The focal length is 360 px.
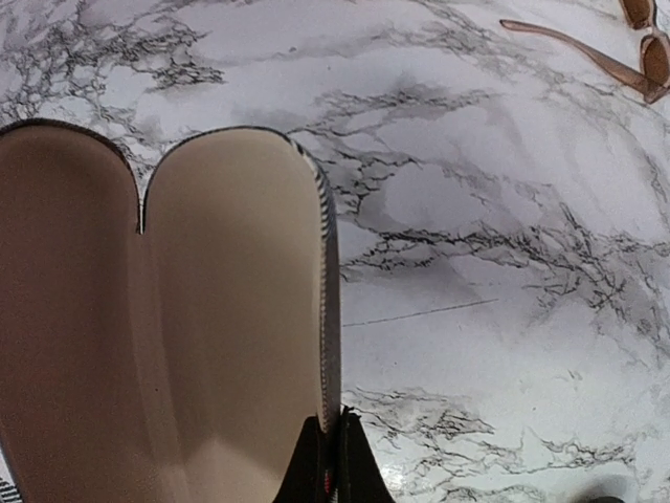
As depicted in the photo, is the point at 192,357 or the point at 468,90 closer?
the point at 192,357

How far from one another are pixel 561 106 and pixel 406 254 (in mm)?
164

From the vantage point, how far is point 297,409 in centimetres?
9.4

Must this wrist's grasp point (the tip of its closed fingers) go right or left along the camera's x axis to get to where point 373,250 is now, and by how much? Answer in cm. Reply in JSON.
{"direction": "right", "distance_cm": 2.7}

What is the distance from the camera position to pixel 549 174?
0.687 ft

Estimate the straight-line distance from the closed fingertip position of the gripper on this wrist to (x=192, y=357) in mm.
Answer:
46

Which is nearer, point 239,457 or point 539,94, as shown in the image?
point 239,457

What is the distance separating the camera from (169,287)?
98 millimetres

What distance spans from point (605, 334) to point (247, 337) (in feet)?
0.780

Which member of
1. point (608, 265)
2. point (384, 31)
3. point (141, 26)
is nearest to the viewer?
point (608, 265)

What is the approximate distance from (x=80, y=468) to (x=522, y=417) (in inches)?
9.35

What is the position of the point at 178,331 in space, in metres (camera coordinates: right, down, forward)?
(-0.044, 0.024, 0.099)

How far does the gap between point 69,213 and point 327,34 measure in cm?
23.0

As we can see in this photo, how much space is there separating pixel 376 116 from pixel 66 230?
197 mm

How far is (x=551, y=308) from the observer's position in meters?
0.200

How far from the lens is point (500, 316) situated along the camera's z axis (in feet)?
0.669

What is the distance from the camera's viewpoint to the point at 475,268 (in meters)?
0.209

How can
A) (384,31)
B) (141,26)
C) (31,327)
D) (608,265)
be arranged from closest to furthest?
(31,327) → (608,265) → (384,31) → (141,26)

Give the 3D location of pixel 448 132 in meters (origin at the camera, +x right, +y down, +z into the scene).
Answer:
(0.080, -0.076, 0.220)

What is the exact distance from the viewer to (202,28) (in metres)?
0.252

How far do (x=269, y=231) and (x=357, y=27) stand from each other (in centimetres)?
22.2

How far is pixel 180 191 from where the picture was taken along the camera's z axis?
0.094m

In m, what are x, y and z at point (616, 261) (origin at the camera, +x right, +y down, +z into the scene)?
(0.203, 0.009, 0.197)

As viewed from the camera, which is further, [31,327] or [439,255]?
[439,255]

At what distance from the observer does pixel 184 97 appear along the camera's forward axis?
24.5 centimetres

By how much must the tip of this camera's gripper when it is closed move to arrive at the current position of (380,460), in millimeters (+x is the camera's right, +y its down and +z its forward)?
(33, 83, 109)

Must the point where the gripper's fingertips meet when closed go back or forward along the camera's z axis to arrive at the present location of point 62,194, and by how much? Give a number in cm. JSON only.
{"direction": "back", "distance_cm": 1.7}
